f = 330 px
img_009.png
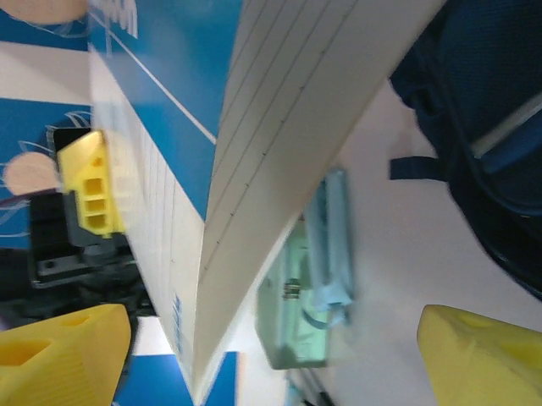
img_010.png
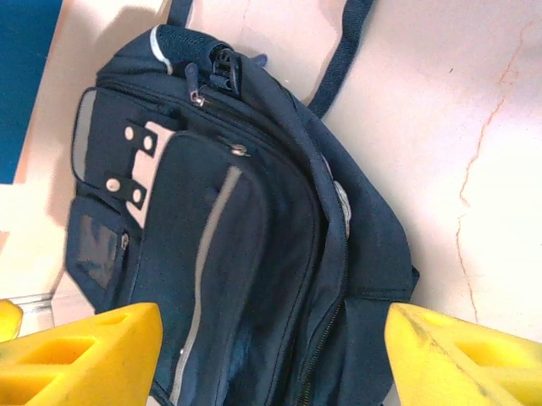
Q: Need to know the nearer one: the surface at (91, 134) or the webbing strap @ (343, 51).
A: the webbing strap @ (343, 51)
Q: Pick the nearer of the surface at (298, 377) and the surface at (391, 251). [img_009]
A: the surface at (391, 251)
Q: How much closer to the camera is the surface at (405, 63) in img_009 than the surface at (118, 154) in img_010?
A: 10.1 centimetres
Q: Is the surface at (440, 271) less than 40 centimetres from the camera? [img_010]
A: yes
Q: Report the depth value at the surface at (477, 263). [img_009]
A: about 27.0 centimetres
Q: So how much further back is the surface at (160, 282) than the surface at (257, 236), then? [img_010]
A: about 9.7 centimetres
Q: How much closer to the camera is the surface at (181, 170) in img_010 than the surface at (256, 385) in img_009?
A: 49.9 centimetres
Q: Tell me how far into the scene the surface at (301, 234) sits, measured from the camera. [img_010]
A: about 21.9 centimetres
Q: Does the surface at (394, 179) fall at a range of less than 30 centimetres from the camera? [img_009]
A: no
